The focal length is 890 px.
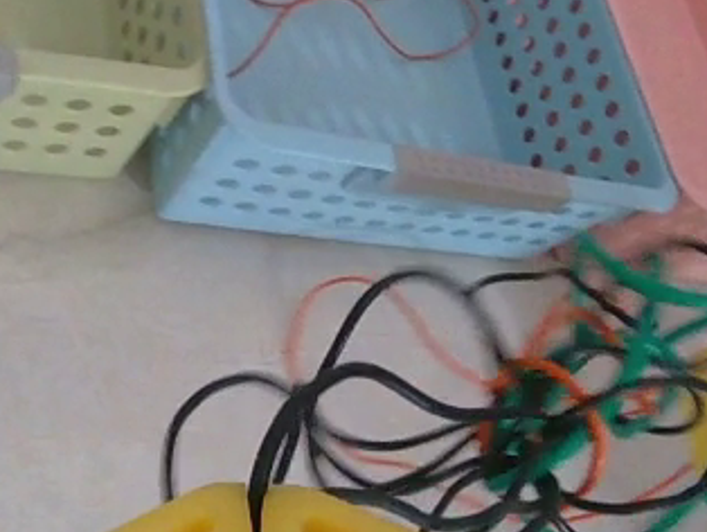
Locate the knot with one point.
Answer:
[546, 402]

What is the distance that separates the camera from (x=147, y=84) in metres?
0.261

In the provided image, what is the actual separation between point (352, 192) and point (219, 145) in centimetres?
6.1

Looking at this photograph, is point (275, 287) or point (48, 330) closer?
point (48, 330)

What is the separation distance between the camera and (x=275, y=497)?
88 mm

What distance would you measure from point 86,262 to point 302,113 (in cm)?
12.8

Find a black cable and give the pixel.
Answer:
(257, 481)

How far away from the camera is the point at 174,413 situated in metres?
0.312

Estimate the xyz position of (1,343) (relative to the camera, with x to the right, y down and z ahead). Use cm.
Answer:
(-11.9, 2.6, 28.9)

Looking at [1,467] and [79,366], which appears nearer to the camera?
[1,467]

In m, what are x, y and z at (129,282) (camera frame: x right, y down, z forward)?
(-0.084, 0.006, 0.323)

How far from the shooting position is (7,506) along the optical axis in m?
0.270

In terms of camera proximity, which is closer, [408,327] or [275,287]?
[275,287]

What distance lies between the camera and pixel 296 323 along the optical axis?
1.163 feet

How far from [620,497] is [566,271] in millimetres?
102

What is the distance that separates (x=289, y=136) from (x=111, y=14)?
0.424 feet

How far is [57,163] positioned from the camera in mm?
312

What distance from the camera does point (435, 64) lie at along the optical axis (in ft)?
1.508

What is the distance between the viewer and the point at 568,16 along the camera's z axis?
0.429m
